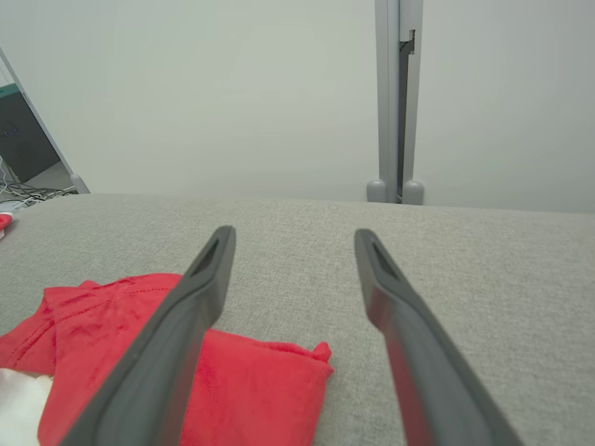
### the depth at the spot at column 148, row 39?
[1] 1.288 meters
[2] 2.793 meters
[3] 6.054 meters
[4] 0.594 meters
4

### Is the spot at column 532, row 282 farther from the camera than the spot at column 388, row 298, or is it the other way around?
[1] the spot at column 388, row 298
[2] the spot at column 532, row 282
2

### Need to know if the spot at column 151, row 186 is further from the camera than the spot at column 301, row 247.
[1] No
[2] Yes
2

### distance camera the spot at column 180, row 120
[1] 1.960 meters
[2] 3.313 meters
[3] 1.160 meters
[4] 0.686 meters
4

### The spot at column 336, row 72 is how far from the camera?
[1] 0.785 meters
[2] 0.508 meters
2

